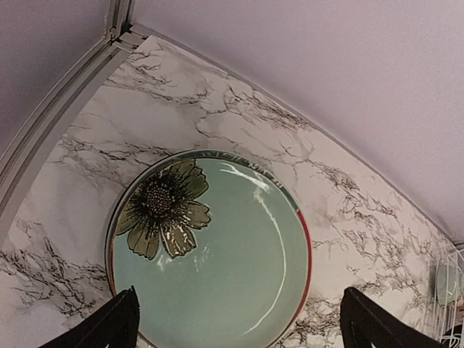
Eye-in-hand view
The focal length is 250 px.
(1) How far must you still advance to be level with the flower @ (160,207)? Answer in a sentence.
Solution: The axial distance from the jaws to the flower @ (160,207) is 12 cm.
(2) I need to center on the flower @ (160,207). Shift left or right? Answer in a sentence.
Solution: For alignment with the flower @ (160,207), the direction of travel is left.
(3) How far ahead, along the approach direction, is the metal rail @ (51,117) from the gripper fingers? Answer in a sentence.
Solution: Along the gripper's pointing direction, the metal rail @ (51,117) lies ahead of the fingertips by 17 cm.
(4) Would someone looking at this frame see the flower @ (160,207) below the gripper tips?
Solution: No.
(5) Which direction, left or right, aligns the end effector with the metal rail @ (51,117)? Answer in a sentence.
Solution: The metal rail @ (51,117) is positioned to the gripper's left.
